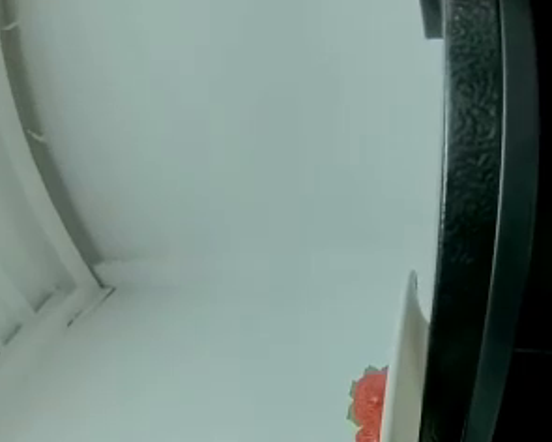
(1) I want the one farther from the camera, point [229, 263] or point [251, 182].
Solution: Point [229, 263].
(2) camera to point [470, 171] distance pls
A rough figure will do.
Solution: 3 inches.
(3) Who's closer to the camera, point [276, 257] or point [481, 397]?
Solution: Point [481, 397].
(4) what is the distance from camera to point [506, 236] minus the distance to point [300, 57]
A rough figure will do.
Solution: -27 inches.
